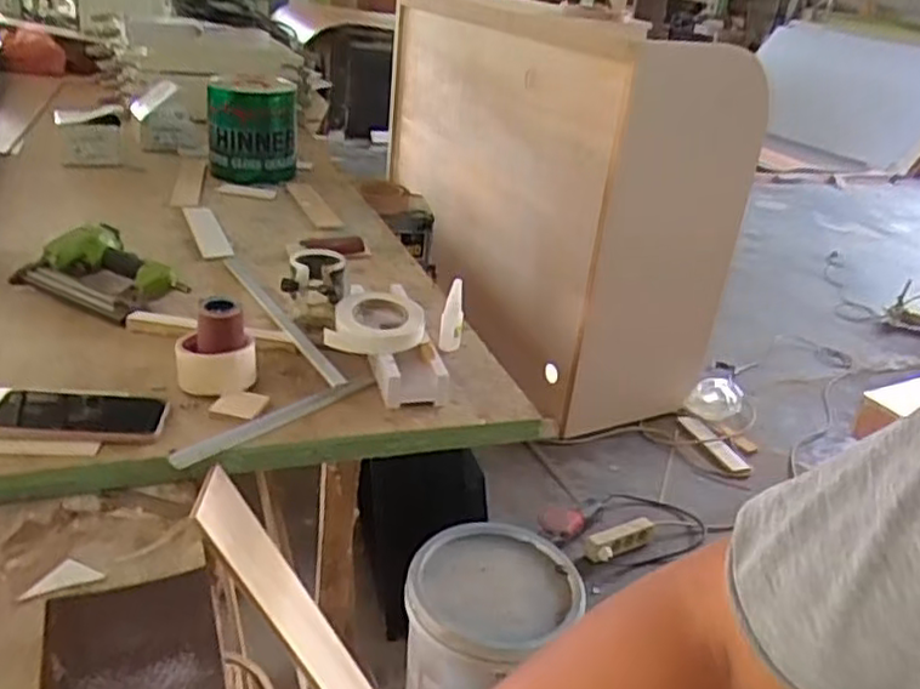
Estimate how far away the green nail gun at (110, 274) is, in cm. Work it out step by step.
Edge pixels: (9, 278), (189, 290)
Actual span ≈ 25.6 cm
Apparent span = √((189 − 9)² + (290 − 278)²) = 180 px
Focal length ≈ 780 px
Depth = focal length × actual span ÷ apparent span = 780 × 25.6 ÷ 180 = 110.9 cm
